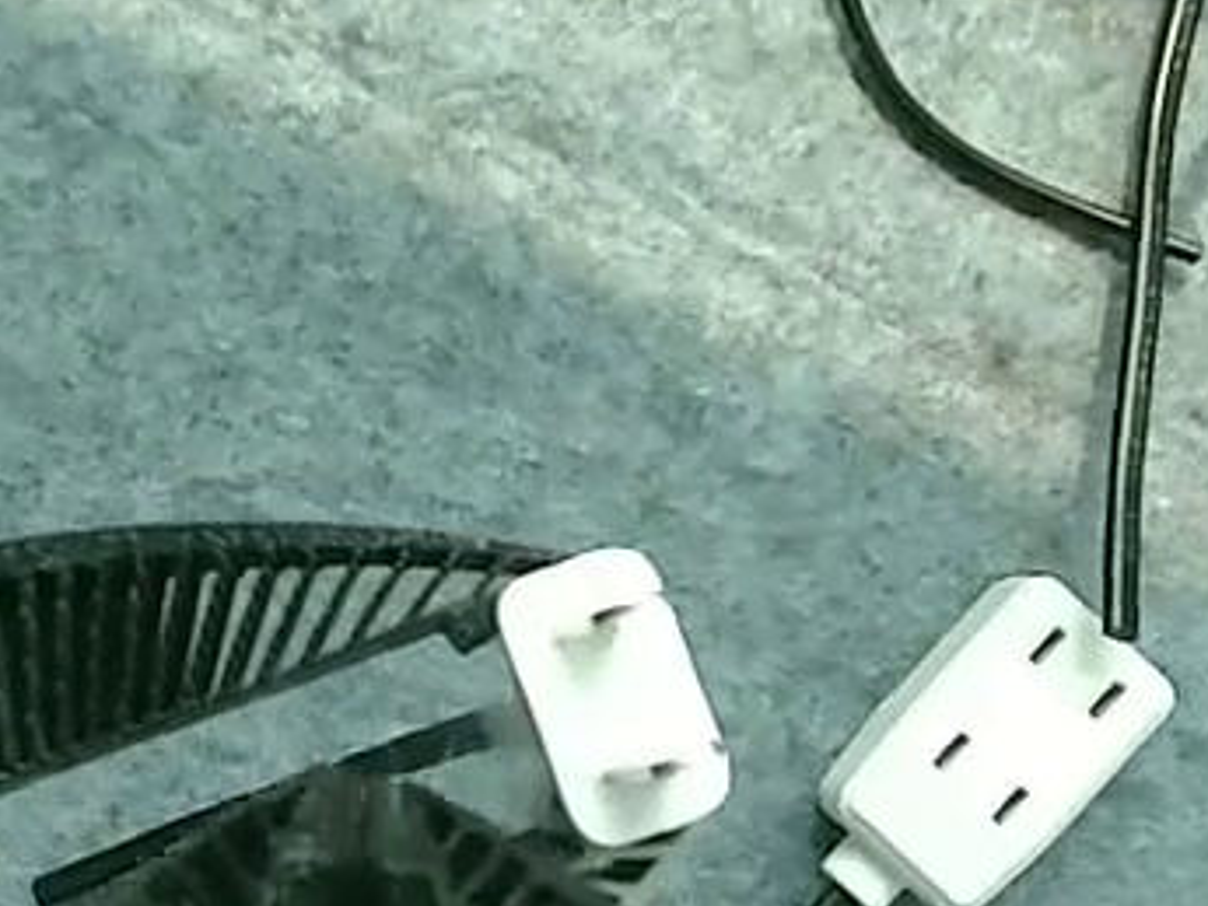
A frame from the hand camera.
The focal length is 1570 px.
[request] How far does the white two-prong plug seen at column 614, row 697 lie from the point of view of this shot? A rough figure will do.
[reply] 0.14m
